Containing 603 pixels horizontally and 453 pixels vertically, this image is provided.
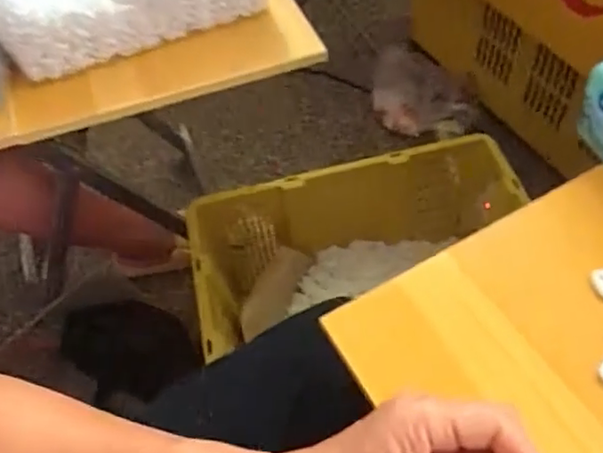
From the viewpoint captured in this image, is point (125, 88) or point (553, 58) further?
point (553, 58)

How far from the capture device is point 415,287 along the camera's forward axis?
0.418 meters

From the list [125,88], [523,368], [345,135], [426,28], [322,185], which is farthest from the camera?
[345,135]

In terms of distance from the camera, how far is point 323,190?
89.6 centimetres

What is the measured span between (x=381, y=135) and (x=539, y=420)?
974 mm

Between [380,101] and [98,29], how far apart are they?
79.6 centimetres

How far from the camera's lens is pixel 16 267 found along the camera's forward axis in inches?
43.55

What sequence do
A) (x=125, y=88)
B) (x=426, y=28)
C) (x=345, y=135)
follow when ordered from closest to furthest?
1. (x=125, y=88)
2. (x=426, y=28)
3. (x=345, y=135)

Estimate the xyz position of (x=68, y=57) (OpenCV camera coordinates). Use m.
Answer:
(-0.216, -0.159, 0.578)

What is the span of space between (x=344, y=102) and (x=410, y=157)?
1.469ft

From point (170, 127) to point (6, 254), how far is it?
37.4 centimetres

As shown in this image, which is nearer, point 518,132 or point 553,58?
point 553,58

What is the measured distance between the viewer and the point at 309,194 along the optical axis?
0.890 m

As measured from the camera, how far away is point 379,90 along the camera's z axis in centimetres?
126.4

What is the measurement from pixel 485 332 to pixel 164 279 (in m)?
0.785

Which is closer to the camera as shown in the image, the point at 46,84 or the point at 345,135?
the point at 46,84

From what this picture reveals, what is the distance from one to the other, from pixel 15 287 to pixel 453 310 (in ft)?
3.099

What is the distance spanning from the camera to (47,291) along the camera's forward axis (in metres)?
1.119

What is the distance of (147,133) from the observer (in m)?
1.212

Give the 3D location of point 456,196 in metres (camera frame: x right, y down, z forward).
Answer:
(0.249, -0.048, 0.923)

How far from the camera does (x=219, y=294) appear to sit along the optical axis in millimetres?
920

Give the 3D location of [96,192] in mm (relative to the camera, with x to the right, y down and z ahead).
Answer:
(-284, -47, 859)

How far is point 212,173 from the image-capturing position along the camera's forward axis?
1.302 metres
